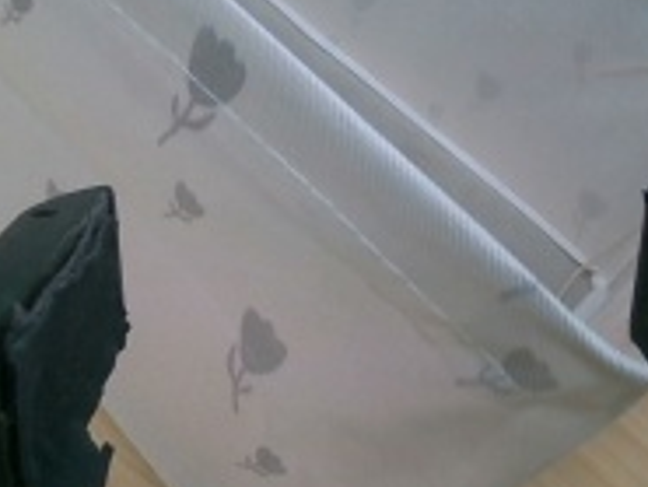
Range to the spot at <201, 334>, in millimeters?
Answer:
234
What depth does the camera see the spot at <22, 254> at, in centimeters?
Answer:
8.0
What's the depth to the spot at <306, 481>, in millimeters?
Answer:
234
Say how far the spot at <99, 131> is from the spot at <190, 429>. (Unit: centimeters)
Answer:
10.7
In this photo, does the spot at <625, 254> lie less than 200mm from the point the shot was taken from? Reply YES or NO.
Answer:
NO
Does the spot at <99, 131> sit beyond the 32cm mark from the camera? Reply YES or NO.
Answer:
NO
